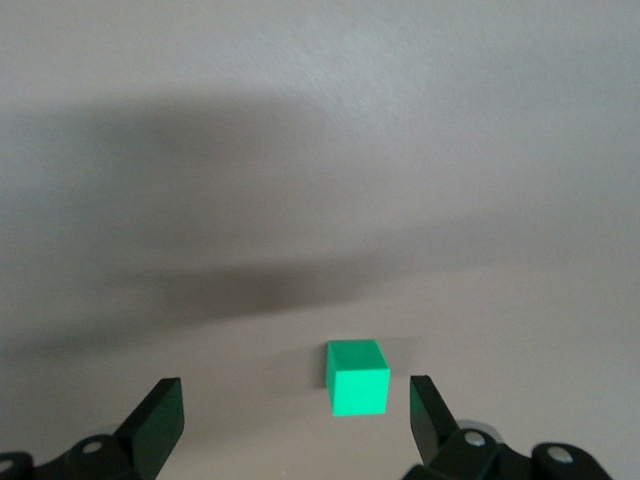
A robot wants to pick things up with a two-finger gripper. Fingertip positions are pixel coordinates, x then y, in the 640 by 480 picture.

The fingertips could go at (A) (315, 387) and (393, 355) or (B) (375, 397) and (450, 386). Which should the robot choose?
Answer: A

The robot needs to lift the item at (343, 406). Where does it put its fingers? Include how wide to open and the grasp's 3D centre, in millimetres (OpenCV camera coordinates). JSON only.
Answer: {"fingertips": [[311, 370], [391, 365]], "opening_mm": 56, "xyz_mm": [20, 88, 268]}

